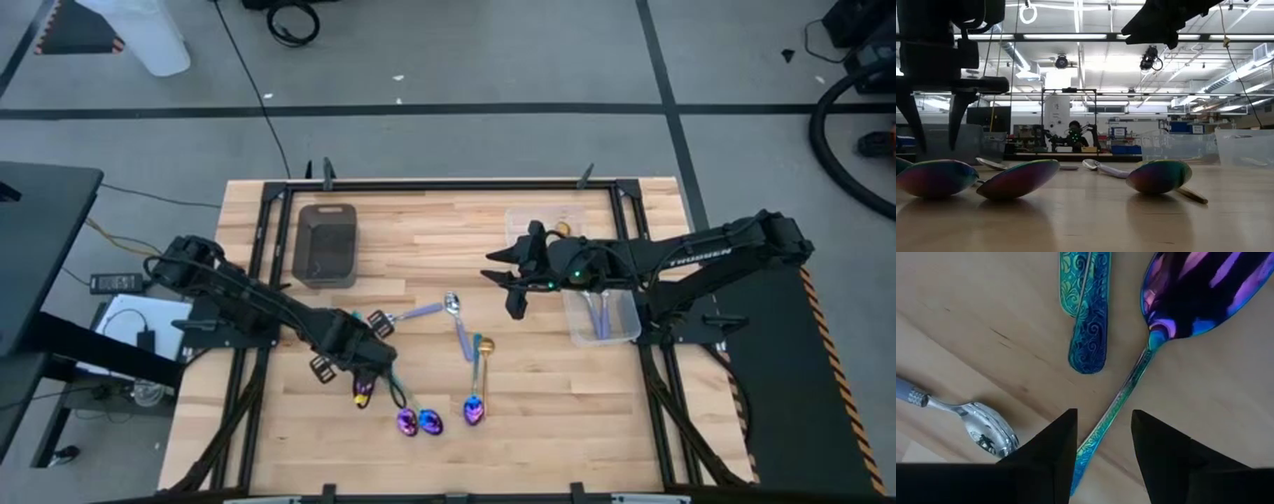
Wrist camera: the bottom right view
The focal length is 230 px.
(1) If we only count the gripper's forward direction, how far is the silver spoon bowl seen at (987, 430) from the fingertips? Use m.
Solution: About 0.027 metres, forward only.
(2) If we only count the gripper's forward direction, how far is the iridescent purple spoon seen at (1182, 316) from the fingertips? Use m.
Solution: About 0.008 metres, forward only.
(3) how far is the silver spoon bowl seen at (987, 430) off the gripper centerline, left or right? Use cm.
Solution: Maybe 7.3 centimetres left.
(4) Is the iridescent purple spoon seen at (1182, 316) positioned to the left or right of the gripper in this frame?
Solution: Right.
